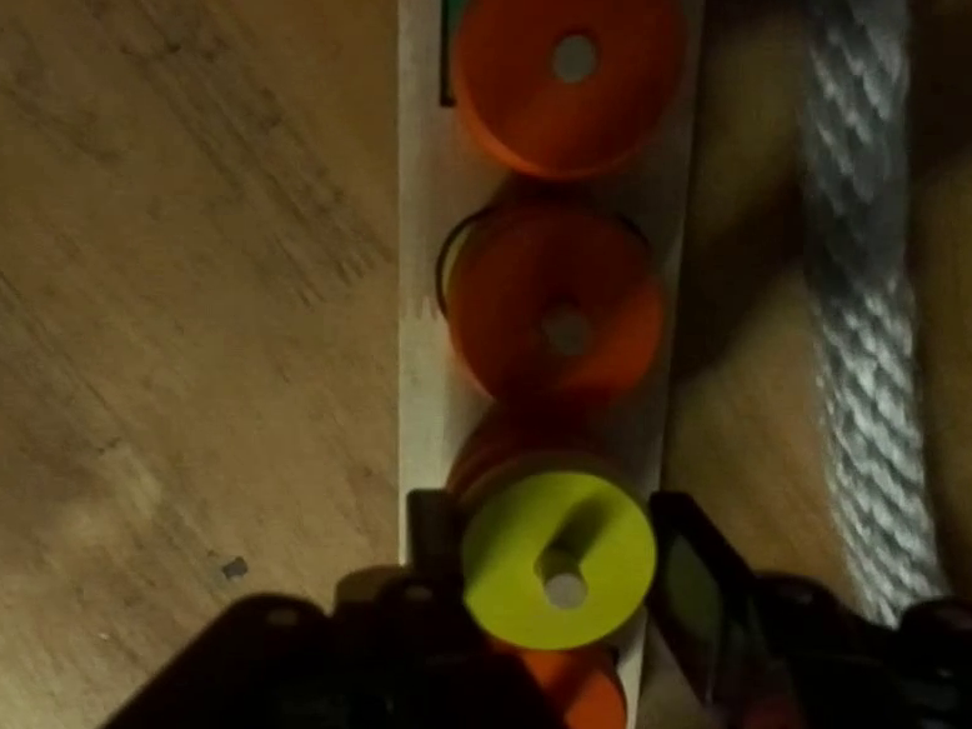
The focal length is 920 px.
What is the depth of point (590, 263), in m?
0.153
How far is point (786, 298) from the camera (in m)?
0.187
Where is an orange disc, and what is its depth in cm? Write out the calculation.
Pixel: (569, 39)
Edges: (451, 77), (679, 77)
Size in pixels = 679 − 451 = 228 px
Physical size ≈ 3.5 cm
Distance = focal length × physical size ÷ size in pixels = 920 × 3.5 ÷ 228 = 14.1 cm
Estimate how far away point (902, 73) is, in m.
0.160
